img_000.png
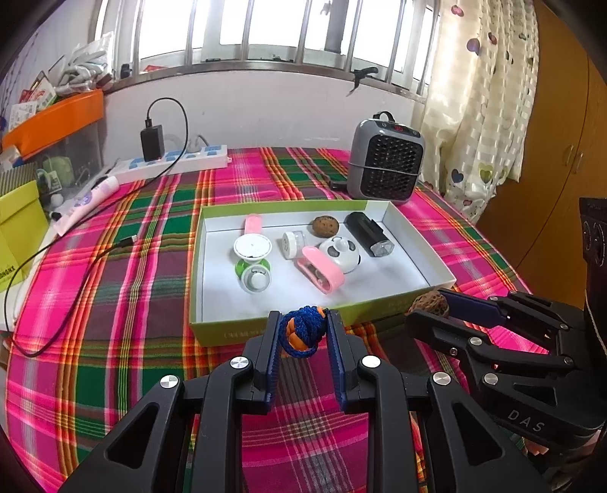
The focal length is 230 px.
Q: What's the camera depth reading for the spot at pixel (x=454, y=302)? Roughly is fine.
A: 136 mm
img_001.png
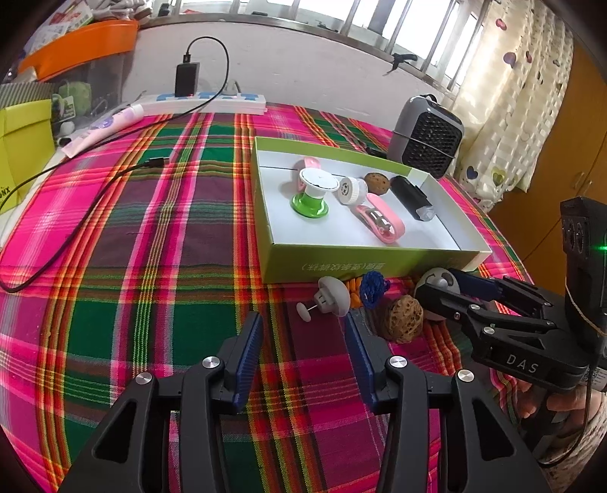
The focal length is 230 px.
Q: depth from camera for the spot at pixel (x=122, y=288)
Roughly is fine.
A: 113 mm
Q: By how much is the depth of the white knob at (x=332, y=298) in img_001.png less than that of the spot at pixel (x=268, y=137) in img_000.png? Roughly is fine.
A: 425 mm
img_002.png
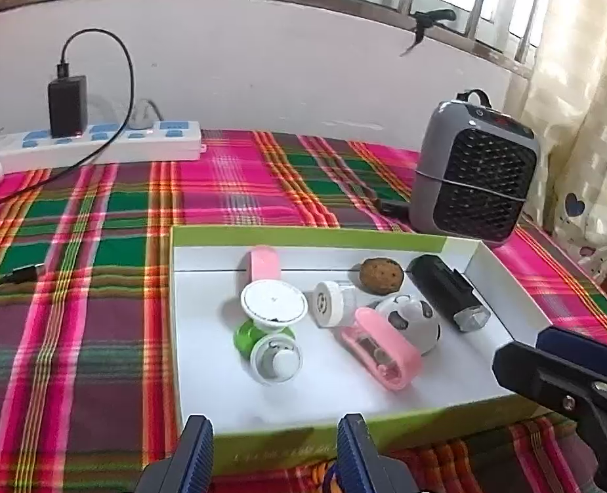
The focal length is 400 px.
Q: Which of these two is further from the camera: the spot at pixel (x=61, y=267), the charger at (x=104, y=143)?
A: the charger at (x=104, y=143)
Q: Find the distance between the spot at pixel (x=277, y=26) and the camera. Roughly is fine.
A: 537 mm
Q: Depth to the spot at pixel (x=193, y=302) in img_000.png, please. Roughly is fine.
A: 154 mm
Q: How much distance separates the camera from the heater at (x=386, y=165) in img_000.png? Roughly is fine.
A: 303 mm
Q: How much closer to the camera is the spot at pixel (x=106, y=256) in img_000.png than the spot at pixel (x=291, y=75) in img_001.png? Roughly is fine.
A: 238 mm
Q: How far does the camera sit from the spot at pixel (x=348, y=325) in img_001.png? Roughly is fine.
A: 106 mm
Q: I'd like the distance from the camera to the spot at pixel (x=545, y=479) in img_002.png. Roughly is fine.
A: 171 mm
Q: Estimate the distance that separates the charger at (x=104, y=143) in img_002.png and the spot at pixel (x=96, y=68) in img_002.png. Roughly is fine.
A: 208 mm
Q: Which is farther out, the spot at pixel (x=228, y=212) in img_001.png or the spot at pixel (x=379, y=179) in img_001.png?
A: the spot at pixel (x=379, y=179) in img_001.png
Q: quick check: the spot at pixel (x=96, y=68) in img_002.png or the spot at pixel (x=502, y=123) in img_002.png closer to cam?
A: the spot at pixel (x=502, y=123) in img_002.png
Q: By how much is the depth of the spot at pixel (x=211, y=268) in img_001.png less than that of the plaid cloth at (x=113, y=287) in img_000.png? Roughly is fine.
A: 39 mm
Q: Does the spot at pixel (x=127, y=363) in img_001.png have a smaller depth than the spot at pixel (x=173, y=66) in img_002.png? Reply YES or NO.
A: YES
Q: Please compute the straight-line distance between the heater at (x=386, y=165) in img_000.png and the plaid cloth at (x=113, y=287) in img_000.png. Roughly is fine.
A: 376 mm
